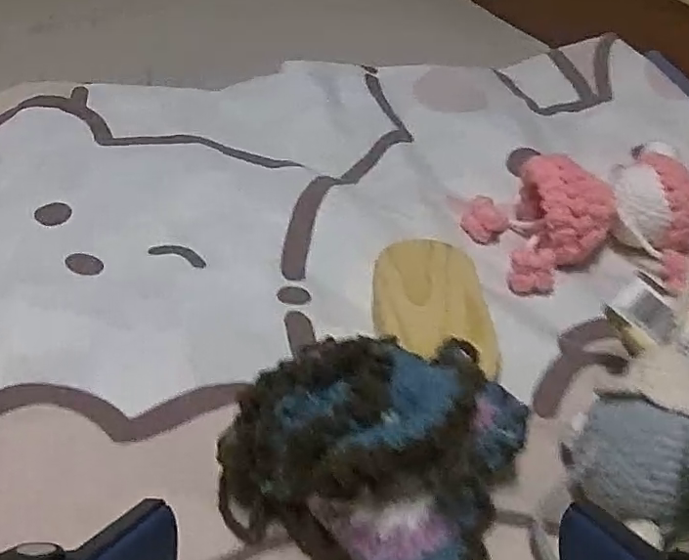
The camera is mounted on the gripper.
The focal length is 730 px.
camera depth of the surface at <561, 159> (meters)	0.351
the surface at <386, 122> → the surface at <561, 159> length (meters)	0.136
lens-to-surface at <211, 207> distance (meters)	0.362
